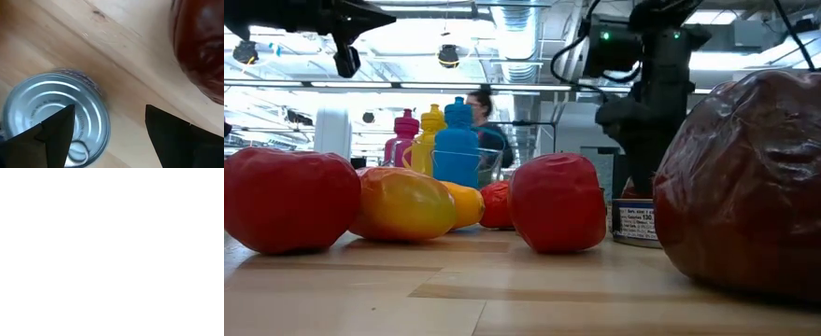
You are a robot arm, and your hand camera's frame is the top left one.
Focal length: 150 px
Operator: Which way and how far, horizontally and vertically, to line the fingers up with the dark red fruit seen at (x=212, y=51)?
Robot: 1.8 inches right, 1.8 inches up
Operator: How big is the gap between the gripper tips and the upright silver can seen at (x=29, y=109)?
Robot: 2.5 inches
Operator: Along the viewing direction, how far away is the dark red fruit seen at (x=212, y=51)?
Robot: 2.8 inches
